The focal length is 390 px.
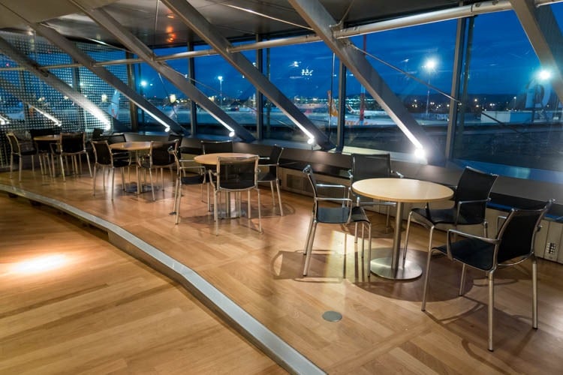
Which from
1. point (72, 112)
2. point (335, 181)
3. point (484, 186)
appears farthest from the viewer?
point (72, 112)

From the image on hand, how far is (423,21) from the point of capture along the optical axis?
12.5 ft

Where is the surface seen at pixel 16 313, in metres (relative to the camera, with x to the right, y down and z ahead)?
(-2.14, 1.01, 3.13)

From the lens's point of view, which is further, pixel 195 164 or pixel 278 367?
pixel 195 164

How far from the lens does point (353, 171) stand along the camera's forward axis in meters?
4.47

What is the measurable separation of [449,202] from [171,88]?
6432mm

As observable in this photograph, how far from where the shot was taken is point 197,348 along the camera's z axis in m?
2.60

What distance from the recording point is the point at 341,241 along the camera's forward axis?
4402 millimetres

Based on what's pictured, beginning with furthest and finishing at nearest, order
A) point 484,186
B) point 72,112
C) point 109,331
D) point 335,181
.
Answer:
point 72,112
point 335,181
point 484,186
point 109,331

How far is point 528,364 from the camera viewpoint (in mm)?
2307

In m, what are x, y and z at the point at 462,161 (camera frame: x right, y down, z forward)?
(2.46, -0.35, 5.30)

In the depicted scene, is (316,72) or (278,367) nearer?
(278,367)

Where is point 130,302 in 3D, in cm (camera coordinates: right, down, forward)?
(-126, 96, 325)

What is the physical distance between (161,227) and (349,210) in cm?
243

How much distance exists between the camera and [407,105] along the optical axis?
18.1 ft

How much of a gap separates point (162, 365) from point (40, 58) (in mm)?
9015

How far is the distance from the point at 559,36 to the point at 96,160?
21.2 feet

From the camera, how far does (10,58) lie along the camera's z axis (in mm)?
8539

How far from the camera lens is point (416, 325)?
2.73 meters

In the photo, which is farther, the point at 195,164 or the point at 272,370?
the point at 195,164

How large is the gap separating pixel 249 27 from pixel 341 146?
2.60 metres

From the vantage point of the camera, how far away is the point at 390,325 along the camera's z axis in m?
2.72

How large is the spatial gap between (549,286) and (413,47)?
3618mm
